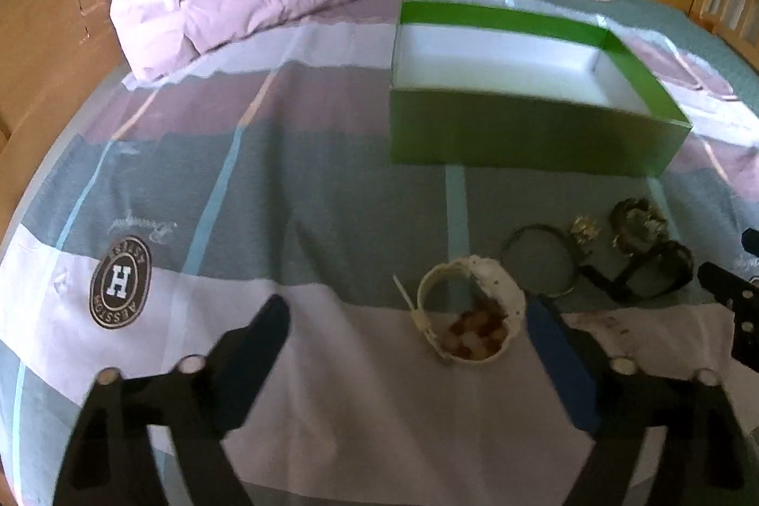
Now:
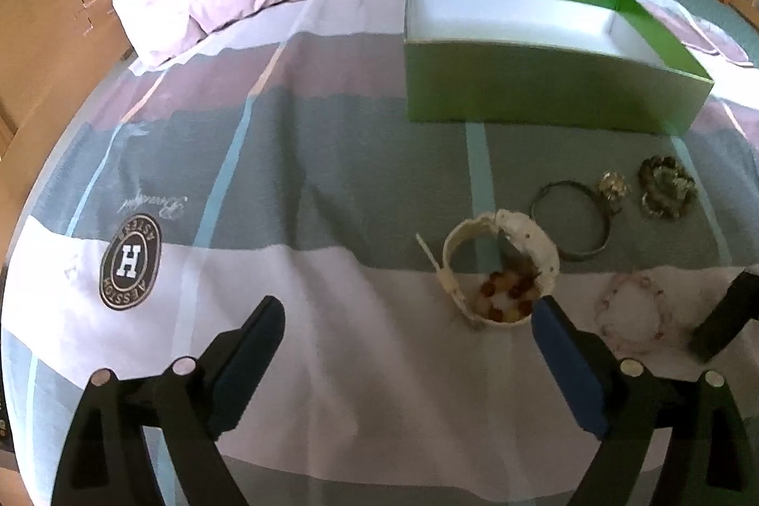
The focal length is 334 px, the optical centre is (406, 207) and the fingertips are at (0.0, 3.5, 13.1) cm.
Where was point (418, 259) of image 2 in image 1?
[395, 298]
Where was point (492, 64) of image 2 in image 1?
[474, 112]
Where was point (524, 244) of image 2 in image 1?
[492, 290]
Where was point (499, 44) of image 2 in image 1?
[482, 92]
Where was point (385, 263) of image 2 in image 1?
[363, 301]
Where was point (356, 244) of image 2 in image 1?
[337, 281]
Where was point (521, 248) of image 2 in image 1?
[489, 293]
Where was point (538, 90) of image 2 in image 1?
[517, 136]
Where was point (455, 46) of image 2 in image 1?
[438, 93]
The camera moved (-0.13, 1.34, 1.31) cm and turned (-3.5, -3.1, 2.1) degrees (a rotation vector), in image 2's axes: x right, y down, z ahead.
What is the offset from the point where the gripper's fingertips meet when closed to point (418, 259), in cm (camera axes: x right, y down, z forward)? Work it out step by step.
In image 1: (395, 298)
Lens distortion: too large to triangulate
Estimated depth ≈ 19.0 cm
Right of the camera = (x − centre x) × depth ÷ focal length = (418 − 406) × 19.0 ÷ 334 = 0.7 cm
Down from the camera = (y − centre y) × depth ÷ focal length = (259 − 207) × 19.0 ÷ 334 = 3.0 cm
From the fingertips = (right, down, depth) − fingertips = (0.7, 3.0, 19.0) − (0.0, 3.5, 13.1) = (0.7, -0.5, 5.9) cm
If I closed now, would that point be between the fingertips? no
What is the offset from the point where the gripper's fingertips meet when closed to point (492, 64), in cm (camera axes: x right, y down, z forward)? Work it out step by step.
In image 1: (474, 112)
Lens distortion: too large to triangulate
Estimated depth ≈ 20.3 cm
Right of the camera ≈ 5.7 cm
Down from the camera ≈ -9.5 cm
From the fingertips = (right, down, depth) − fingertips = (5.7, -9.5, 20.3) − (0.0, 3.5, 13.1) = (5.7, -13.0, 7.2) cm
If I closed now, would that point be between the fingertips? no
